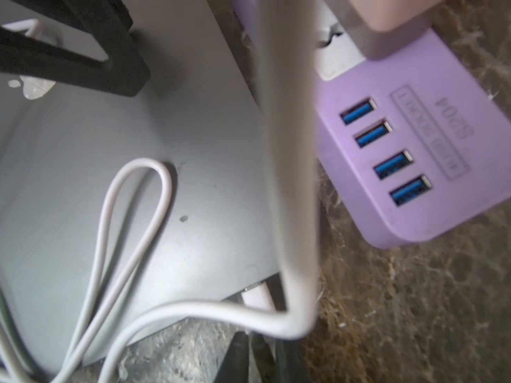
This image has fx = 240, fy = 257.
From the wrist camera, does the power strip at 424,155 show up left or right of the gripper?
right

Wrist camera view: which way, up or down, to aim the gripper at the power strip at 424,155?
up

